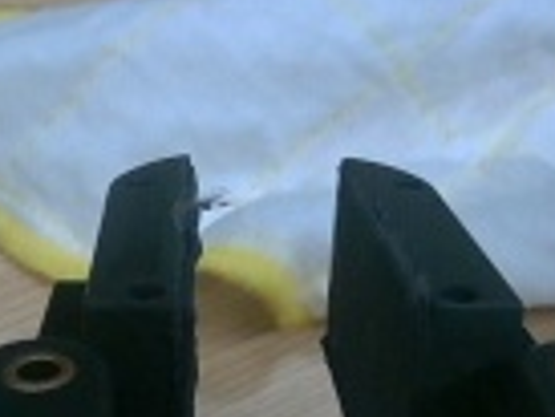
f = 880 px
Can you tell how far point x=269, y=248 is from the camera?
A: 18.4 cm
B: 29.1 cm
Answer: A
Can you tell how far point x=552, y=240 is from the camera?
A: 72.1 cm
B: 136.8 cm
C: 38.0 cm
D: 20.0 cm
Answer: D
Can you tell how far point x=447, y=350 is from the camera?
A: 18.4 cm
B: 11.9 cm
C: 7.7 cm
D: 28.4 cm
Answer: C
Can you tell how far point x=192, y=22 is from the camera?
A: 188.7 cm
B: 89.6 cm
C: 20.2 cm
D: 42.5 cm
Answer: C
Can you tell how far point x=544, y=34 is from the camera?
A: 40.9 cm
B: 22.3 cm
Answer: B
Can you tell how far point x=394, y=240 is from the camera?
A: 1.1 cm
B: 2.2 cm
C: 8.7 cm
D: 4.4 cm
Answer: C
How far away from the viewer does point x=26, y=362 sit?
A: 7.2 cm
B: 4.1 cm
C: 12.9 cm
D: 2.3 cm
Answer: A
